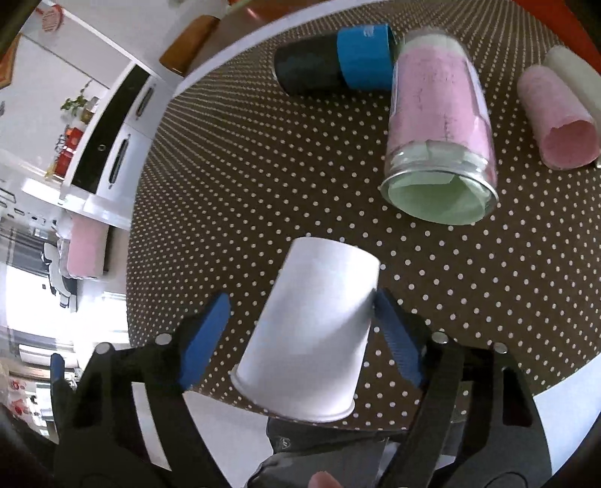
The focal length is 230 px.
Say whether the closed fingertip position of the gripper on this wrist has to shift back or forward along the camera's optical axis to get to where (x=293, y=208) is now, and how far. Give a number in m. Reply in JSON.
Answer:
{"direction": "forward", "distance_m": 0.062}

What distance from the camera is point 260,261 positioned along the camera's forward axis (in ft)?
0.63

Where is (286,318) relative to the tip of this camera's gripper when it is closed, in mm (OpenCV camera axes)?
(-8, 3, -28)

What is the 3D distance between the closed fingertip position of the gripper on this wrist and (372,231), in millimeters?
67

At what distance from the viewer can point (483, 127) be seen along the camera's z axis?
85 mm

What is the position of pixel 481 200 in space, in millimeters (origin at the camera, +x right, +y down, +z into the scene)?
(90, -16, 89)

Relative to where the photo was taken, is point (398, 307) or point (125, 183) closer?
point (398, 307)

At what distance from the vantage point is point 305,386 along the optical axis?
0.08 meters

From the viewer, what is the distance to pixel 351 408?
0.09m

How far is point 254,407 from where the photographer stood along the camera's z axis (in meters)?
0.16

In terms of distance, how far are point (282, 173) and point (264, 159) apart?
1.19 inches

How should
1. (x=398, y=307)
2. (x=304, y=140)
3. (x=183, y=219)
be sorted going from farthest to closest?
(x=183, y=219)
(x=304, y=140)
(x=398, y=307)

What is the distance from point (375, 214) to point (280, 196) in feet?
0.27

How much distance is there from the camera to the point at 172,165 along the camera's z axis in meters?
0.31

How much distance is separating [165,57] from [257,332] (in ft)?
2.89

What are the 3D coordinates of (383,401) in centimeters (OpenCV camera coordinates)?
(5.6, 11.6, 12.0)

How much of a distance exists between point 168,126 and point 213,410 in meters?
1.24

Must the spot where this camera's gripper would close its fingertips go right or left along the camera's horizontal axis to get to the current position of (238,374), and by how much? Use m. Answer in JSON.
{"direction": "left", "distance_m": 0.033}

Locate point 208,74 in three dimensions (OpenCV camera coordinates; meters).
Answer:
(-0.195, -0.327, 0.372)

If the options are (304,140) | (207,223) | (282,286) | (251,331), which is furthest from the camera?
(207,223)

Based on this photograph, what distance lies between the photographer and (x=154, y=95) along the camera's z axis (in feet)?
3.41

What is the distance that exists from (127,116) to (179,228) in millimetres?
1190

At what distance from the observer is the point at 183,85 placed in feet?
1.40

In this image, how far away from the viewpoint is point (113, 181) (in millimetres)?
824

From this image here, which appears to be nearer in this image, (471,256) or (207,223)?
(471,256)

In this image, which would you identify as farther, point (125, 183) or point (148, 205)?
point (125, 183)

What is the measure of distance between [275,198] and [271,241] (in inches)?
1.51
